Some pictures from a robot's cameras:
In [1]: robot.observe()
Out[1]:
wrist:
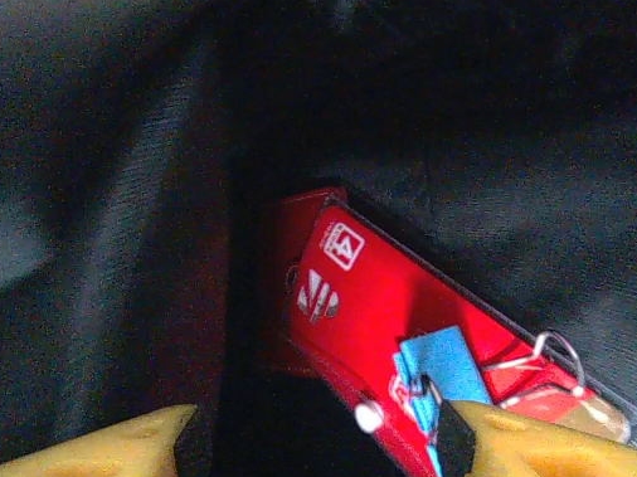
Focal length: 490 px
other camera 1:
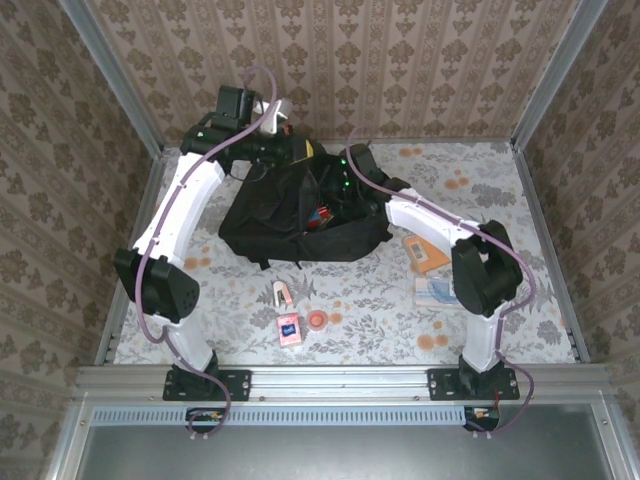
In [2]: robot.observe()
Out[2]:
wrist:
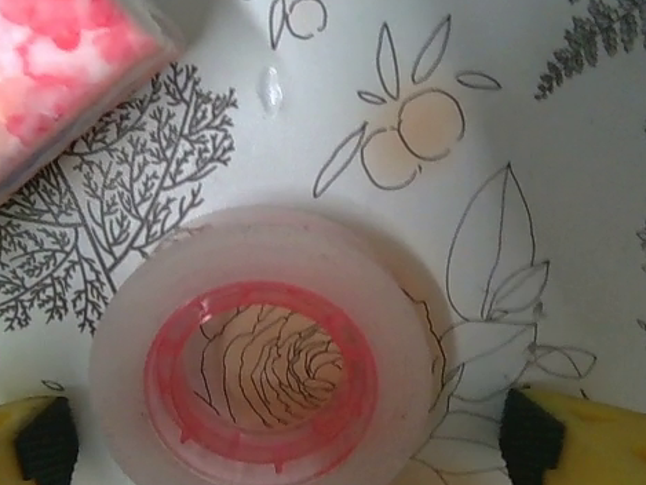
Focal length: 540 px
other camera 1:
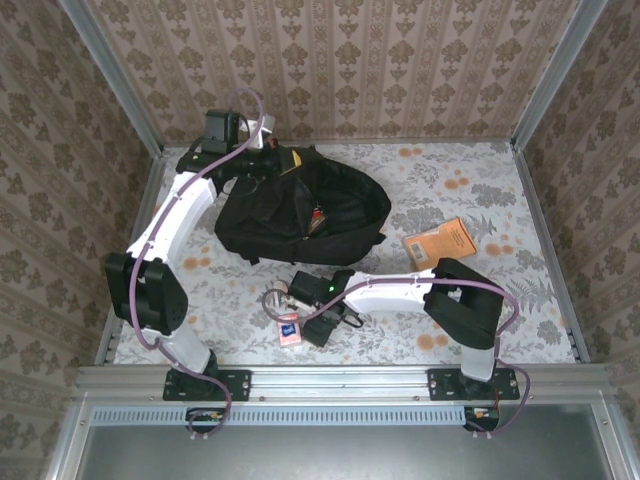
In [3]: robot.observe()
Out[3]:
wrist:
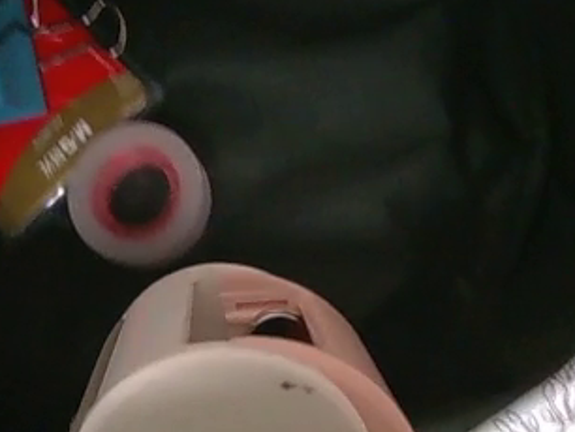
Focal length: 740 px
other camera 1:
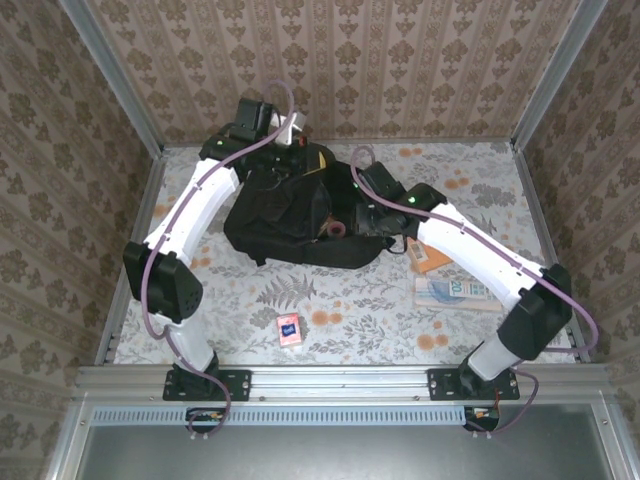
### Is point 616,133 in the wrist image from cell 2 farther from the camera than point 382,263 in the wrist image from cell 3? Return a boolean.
false

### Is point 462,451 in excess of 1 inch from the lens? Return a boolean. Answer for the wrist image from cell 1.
true

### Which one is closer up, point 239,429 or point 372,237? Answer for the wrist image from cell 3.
point 239,429

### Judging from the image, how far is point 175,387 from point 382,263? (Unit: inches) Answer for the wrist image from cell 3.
8.0 inches

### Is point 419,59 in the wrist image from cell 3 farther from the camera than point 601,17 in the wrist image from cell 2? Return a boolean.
true

